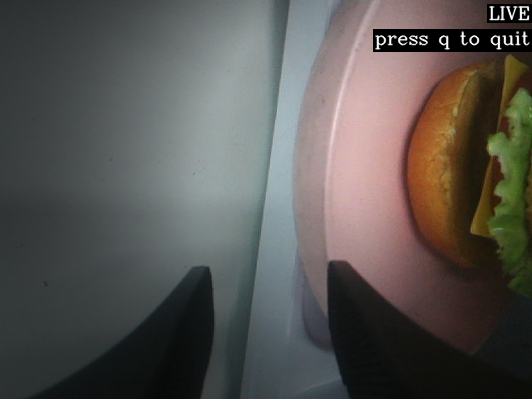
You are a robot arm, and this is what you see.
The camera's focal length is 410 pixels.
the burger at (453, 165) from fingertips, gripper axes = 92 mm right, 9 mm up and 88 mm forward
